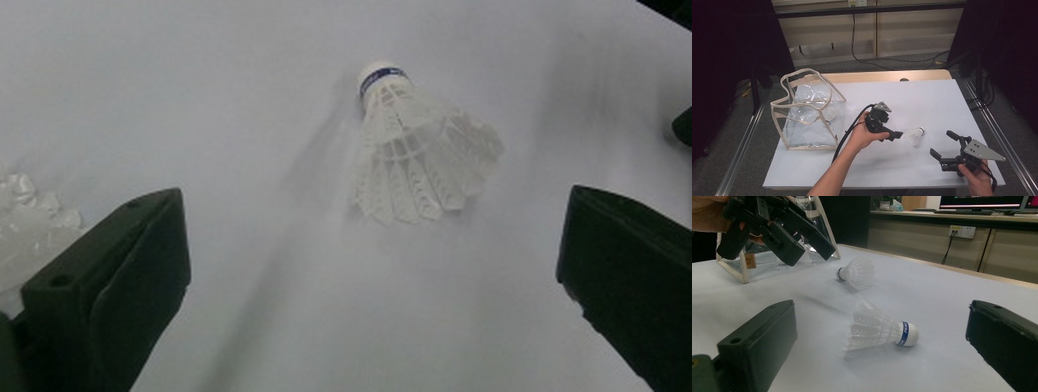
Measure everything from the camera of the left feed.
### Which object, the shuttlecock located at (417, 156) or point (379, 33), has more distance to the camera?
Point (379, 33) is deeper.

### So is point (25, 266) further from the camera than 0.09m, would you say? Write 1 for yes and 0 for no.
1

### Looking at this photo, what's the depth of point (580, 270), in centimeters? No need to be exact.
Roughly 8cm from the viewpoint.

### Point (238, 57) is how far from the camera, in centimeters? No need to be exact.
It's 22cm away.

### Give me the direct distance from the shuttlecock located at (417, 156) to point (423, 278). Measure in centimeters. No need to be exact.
Somewhere around 6cm.

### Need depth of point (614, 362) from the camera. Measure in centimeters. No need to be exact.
20cm, roughly.

